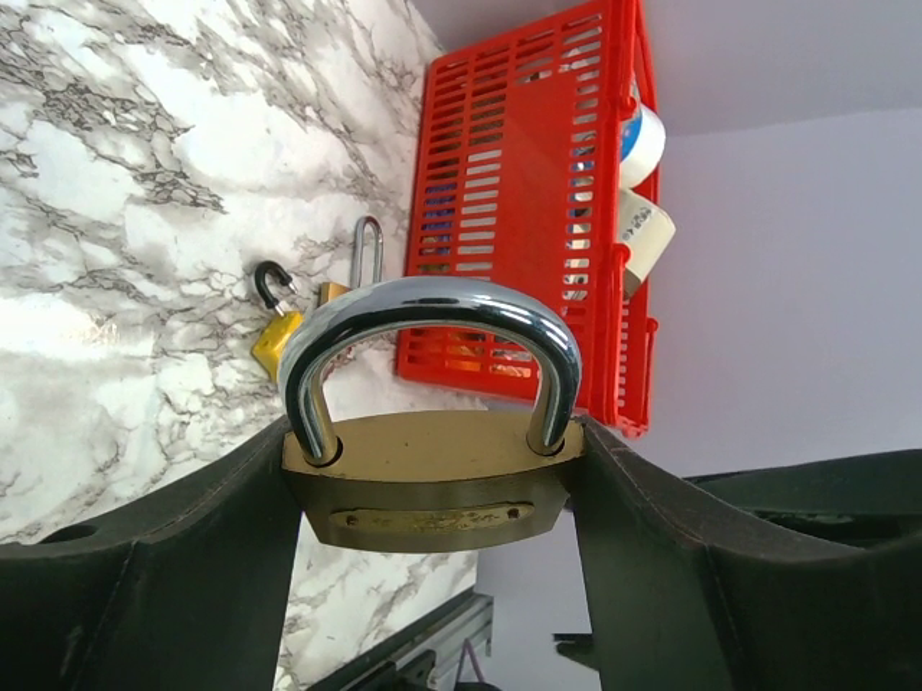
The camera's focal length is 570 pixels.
the padlock at 437,481 grasp width: 54 millimetres
dist the chrome shackle at 424,301 to the padlock at 437,481: 42 millimetres
proximity winner the padlock at 437,481 vs the chrome shackle at 424,301: the chrome shackle
